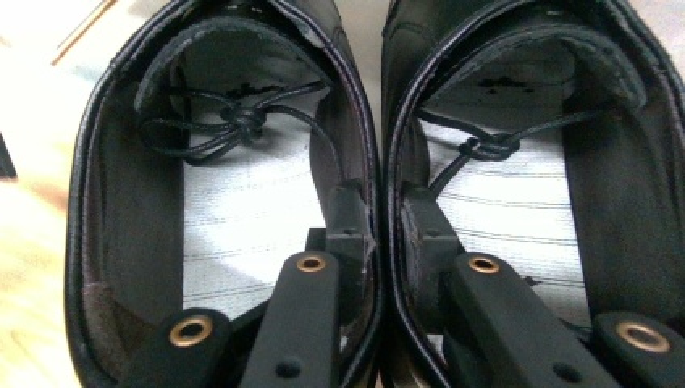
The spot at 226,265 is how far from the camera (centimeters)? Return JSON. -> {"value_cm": 20.0}
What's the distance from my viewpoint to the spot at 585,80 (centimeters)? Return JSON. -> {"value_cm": 17.6}
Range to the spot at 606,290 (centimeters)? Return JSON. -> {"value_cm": 16.2}
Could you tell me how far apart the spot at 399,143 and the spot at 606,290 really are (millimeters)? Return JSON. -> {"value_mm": 134}
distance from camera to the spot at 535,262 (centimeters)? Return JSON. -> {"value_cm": 18.3}
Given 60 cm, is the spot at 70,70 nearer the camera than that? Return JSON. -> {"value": true}
